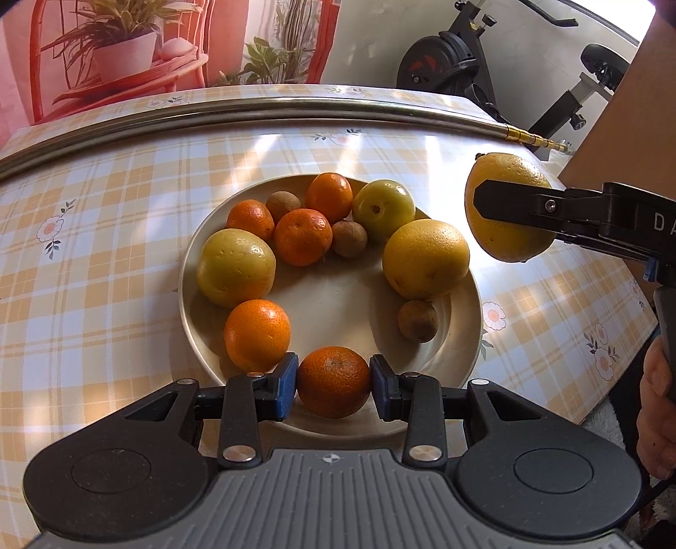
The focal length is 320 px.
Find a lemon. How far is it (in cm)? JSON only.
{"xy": [426, 256], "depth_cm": 18.6}
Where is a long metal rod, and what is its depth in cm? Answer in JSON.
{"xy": [247, 109], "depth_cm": 30.8}
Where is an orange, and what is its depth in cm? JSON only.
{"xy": [332, 378], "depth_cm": 12.6}
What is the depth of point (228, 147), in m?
0.291
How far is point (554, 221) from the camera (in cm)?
11.0
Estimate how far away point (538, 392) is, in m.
0.203
